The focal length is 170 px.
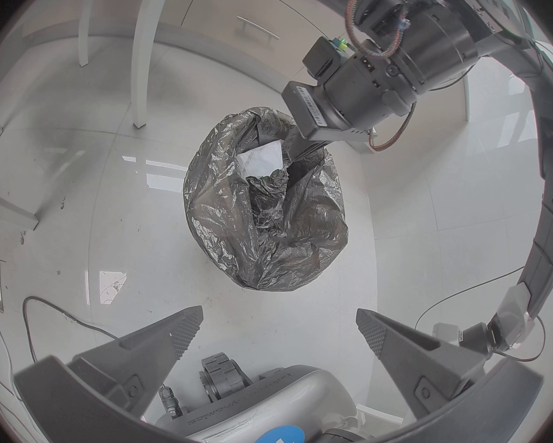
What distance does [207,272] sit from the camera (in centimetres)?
35.9

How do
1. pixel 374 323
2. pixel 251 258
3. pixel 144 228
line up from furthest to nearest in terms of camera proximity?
pixel 144 228
pixel 251 258
pixel 374 323

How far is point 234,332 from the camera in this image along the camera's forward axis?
360 mm

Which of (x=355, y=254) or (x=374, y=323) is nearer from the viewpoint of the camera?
(x=374, y=323)

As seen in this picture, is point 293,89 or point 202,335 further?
point 202,335

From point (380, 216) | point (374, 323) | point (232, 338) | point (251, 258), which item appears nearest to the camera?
point (374, 323)

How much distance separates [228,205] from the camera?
146 mm

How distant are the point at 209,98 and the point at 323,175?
0.466 metres

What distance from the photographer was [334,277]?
638mm

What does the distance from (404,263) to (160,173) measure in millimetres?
1168

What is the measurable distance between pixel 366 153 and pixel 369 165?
10.6 cm

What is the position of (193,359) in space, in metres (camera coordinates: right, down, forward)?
(-0.193, 0.318, 0.284)

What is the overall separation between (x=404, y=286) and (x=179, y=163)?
1180 millimetres

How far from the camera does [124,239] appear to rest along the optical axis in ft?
0.873

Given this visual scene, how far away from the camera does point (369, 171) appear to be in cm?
104.7

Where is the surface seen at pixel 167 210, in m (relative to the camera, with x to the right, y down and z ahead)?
(-0.245, -0.026, 0.334)

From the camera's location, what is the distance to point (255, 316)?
1.326ft

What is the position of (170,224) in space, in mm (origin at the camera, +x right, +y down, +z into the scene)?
(-237, 5, 333)

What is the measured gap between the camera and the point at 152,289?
28.0cm

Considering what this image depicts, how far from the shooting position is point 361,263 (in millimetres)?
811

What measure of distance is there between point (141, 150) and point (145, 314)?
373 mm

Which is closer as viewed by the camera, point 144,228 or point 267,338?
point 144,228

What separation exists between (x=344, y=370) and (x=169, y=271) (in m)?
0.856
